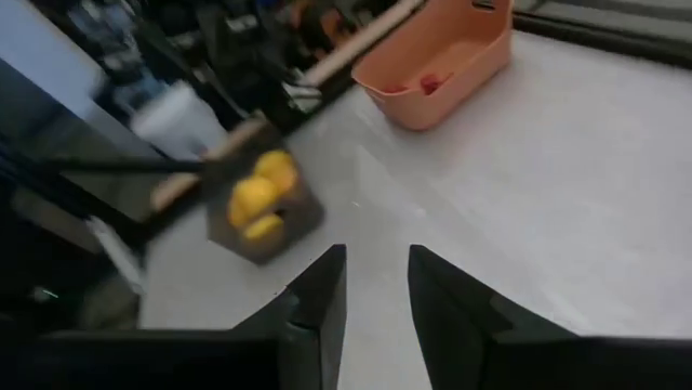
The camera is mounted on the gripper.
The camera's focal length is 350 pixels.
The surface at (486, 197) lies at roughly 37.0 cm from the camera.
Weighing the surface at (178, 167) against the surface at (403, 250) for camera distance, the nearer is the surface at (403, 250).
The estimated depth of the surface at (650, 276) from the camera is 26.1 cm.
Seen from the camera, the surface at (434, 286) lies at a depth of 8.3 cm.
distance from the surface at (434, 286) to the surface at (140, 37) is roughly 40.5 cm
